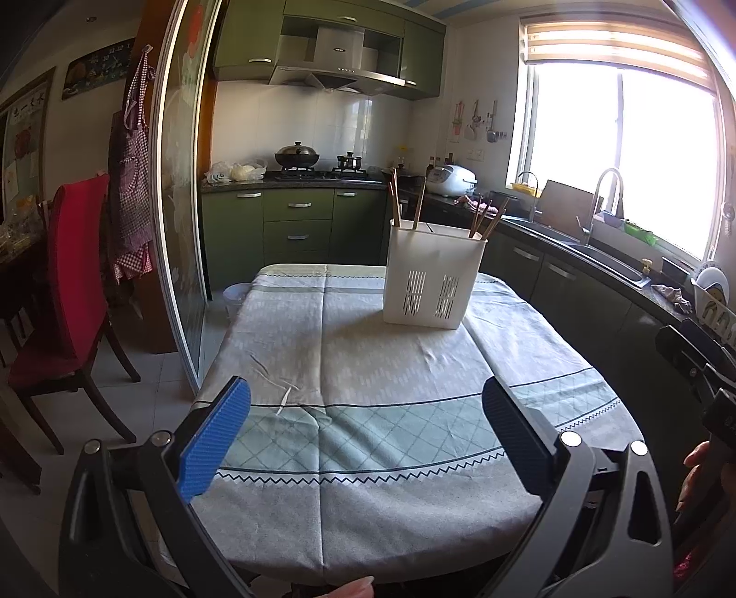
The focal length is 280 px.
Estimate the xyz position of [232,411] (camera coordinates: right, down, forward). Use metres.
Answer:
(-0.051, 0.041, 0.093)

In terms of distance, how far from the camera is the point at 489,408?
10.2cm

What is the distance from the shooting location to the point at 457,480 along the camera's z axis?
0.222 m

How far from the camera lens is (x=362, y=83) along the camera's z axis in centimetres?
166.5

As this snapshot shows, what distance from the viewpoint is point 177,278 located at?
0.955 m

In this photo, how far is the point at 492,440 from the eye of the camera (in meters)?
0.264

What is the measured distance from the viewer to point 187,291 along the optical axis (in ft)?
3.737

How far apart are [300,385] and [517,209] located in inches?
65.82

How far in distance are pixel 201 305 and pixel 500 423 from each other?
1.770 metres

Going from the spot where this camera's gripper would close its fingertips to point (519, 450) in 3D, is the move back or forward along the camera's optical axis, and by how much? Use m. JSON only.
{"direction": "back", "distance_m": 0.056}

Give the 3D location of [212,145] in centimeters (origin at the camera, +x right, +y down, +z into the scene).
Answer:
(-117.6, -120.1, 170.5)

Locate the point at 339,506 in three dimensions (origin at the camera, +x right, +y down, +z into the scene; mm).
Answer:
(-22, 173, 193)

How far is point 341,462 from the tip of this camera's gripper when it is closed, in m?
0.159

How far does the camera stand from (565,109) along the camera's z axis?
3.704 ft

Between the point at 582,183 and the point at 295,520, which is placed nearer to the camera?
the point at 295,520

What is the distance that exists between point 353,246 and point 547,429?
2030 mm

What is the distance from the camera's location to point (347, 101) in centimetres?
195.9

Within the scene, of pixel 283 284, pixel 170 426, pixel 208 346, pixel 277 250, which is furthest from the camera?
pixel 277 250

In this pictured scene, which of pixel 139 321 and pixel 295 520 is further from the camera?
pixel 139 321

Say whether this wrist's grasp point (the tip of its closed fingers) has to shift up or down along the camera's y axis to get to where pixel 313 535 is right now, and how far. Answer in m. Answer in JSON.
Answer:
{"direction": "down", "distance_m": 0.152}

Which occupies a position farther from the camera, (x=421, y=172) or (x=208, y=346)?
(x=421, y=172)

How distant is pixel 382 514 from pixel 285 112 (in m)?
2.425

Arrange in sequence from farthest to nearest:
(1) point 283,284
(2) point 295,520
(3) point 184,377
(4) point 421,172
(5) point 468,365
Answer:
1. (4) point 421,172
2. (3) point 184,377
3. (1) point 283,284
4. (5) point 468,365
5. (2) point 295,520

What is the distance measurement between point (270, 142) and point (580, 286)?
2226mm

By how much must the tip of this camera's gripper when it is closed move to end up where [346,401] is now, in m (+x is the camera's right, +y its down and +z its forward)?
(-0.021, 0.078, 0.175)

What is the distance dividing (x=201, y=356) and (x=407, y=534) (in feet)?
4.676

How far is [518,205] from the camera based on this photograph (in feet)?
4.858
